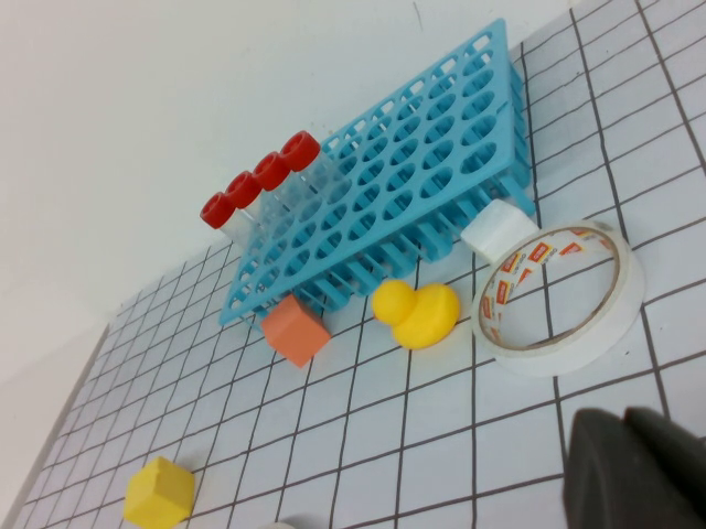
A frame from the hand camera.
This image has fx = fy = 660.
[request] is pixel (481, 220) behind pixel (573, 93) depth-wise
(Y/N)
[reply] N
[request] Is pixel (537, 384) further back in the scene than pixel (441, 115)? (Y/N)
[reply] N
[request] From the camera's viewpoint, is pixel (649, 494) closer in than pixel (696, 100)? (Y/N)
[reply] Y
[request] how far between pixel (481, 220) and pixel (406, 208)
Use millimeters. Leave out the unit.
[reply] 52
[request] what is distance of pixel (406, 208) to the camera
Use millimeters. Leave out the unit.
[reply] 442
